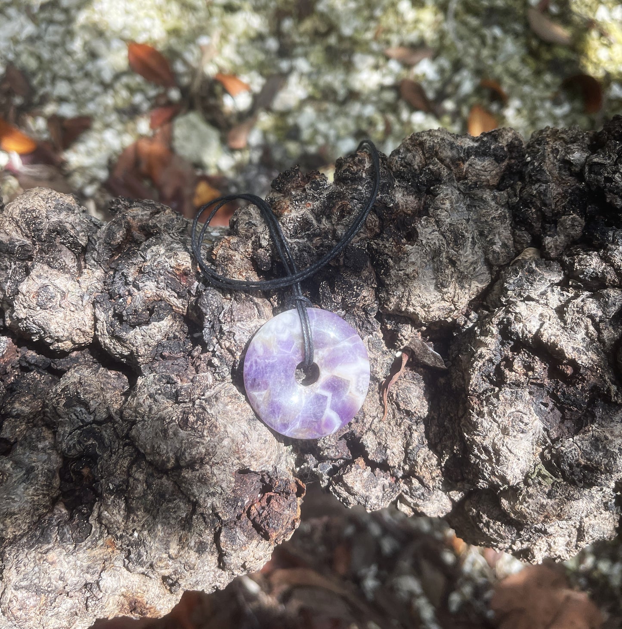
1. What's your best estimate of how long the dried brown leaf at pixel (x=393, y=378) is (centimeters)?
2.5 cm
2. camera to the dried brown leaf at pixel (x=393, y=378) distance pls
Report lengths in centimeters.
22.7 cm
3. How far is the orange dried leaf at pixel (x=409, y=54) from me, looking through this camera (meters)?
0.365 m
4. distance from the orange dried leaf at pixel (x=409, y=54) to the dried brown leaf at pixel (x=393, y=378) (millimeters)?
217 mm
